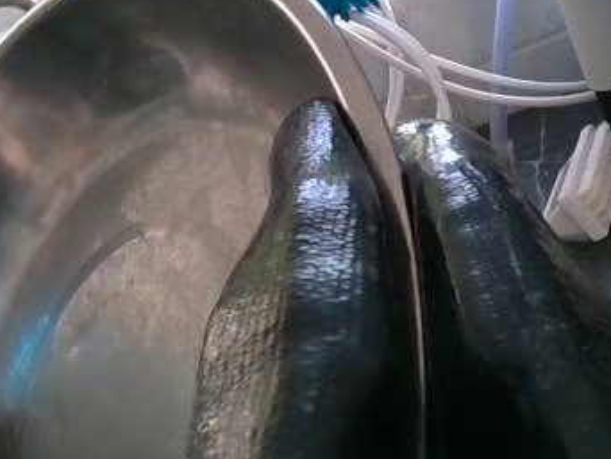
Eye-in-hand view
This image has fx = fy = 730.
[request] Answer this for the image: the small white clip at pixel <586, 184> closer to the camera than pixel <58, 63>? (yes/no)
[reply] no
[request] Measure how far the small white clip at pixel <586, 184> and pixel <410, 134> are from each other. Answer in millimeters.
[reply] 240mm
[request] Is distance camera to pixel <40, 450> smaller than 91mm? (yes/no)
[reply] no
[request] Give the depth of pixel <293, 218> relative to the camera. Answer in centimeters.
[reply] 7cm
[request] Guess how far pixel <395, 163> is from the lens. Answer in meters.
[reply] 0.09m
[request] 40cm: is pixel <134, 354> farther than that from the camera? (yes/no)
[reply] no
